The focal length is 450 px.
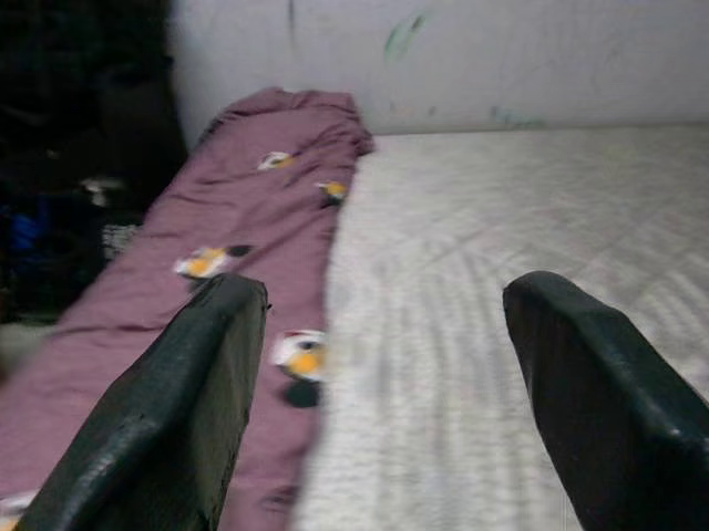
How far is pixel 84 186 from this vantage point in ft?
3.776

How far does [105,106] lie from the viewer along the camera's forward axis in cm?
103.1

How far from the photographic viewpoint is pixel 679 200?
91.1 centimetres

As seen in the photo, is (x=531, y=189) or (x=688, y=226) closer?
(x=688, y=226)

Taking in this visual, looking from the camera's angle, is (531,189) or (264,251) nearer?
(264,251)

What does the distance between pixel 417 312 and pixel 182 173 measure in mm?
741

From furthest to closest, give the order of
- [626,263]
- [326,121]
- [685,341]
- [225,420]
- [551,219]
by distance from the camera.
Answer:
[326,121] > [551,219] > [626,263] > [685,341] > [225,420]

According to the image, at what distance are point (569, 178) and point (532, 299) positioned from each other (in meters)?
1.062

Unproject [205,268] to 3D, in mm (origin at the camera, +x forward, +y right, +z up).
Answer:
(783, -261, -12)

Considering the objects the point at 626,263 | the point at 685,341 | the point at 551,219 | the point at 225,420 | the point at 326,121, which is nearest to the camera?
the point at 225,420

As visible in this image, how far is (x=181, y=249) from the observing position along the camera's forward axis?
33.20 inches

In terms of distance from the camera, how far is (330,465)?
48.1cm

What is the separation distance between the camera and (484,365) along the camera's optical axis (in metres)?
0.582

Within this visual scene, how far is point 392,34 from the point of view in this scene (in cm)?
124.4

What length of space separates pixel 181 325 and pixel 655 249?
0.887m

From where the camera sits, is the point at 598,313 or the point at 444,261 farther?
the point at 444,261

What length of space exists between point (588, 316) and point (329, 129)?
1.188m

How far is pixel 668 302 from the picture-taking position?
0.656 meters

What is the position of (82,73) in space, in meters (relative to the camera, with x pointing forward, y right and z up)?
(0.970, -0.590, 0.406)

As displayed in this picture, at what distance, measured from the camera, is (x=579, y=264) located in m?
0.749

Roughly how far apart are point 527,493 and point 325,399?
242 millimetres

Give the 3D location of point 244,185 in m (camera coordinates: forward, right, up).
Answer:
(1.029, -0.255, 0.174)

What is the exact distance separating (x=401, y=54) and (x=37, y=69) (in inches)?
34.77
